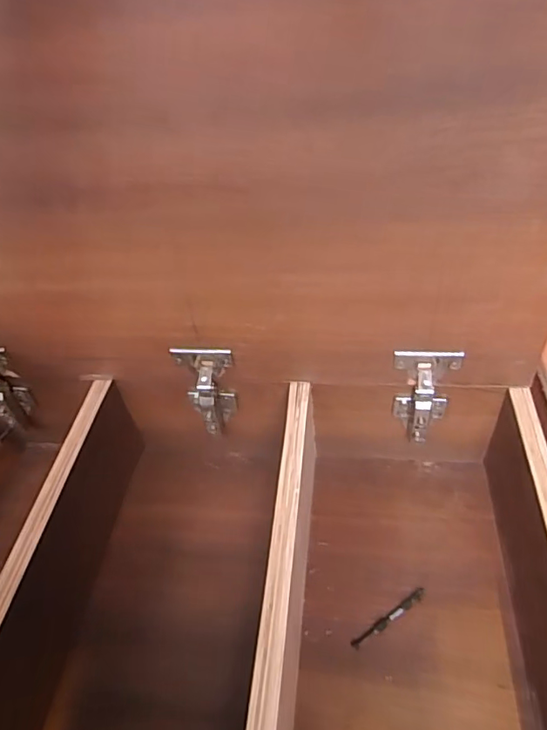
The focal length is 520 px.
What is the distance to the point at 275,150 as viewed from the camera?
0.359m

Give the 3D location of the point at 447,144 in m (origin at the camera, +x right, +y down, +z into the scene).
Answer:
(0.115, -0.146, 0.344)

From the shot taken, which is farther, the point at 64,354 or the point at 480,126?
the point at 64,354

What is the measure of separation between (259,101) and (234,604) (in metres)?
0.437

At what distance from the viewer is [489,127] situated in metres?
0.336

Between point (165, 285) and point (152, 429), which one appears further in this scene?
point (152, 429)

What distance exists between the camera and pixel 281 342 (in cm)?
48.7

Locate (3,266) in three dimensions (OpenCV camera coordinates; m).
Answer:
(-0.233, -0.085, 0.448)

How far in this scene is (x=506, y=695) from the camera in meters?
0.420

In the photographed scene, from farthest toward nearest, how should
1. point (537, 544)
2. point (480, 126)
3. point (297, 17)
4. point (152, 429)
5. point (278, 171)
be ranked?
1. point (152, 429)
2. point (537, 544)
3. point (278, 171)
4. point (480, 126)
5. point (297, 17)

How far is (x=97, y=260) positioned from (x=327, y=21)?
0.823ft

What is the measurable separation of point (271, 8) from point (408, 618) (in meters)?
0.486

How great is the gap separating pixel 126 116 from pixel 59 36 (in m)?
0.057

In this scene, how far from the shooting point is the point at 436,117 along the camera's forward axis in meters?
0.332

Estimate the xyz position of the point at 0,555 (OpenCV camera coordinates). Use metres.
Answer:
(-0.295, 0.205, 0.559)

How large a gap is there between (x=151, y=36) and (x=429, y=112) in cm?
17.9

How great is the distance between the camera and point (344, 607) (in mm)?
489

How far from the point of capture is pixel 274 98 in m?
0.336

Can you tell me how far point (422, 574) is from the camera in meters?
0.498

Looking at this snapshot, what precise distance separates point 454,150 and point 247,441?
374mm

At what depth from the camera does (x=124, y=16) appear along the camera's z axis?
0.311 meters

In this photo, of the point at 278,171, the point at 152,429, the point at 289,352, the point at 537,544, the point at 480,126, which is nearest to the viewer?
the point at 480,126

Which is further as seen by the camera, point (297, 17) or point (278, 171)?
point (278, 171)
